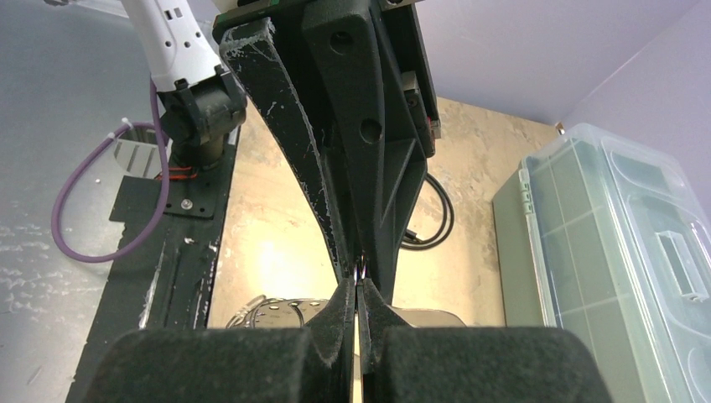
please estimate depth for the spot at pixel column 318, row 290 48.4 centimetres.
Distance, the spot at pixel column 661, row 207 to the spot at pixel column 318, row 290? 45.7 centimetres.
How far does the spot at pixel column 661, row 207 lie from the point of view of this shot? 46.2 centimetres.
